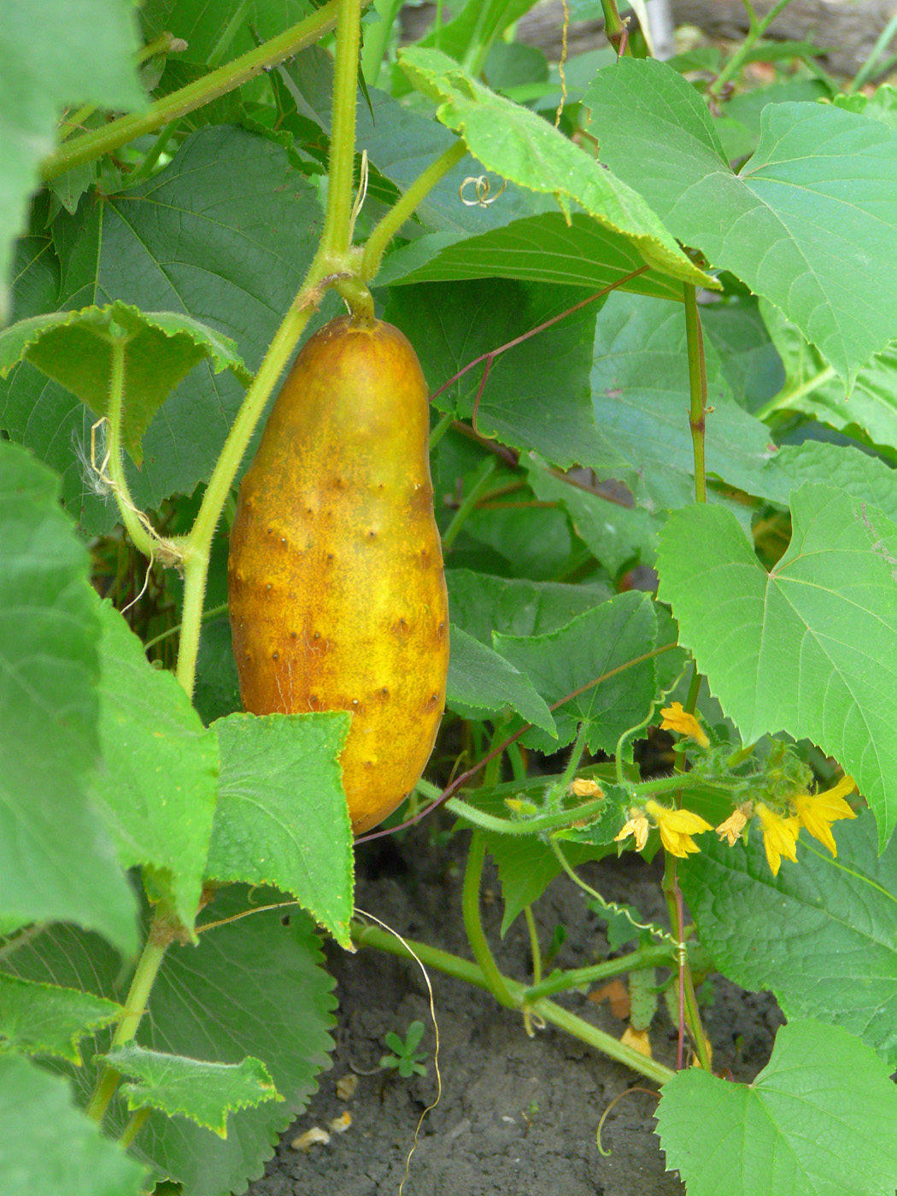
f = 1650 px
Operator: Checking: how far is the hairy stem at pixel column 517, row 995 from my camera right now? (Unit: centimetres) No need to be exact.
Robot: 69 centimetres
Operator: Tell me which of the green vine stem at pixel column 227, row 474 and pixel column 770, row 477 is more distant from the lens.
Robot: Pixel column 770, row 477
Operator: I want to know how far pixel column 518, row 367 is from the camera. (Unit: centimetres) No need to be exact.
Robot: 67 centimetres
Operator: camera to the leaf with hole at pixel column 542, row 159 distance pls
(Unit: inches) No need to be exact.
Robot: 17 inches
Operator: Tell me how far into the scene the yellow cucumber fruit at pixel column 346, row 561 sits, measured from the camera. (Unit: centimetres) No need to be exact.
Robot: 49 centimetres
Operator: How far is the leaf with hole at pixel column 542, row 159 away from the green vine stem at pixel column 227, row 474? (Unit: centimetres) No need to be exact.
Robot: 13 centimetres
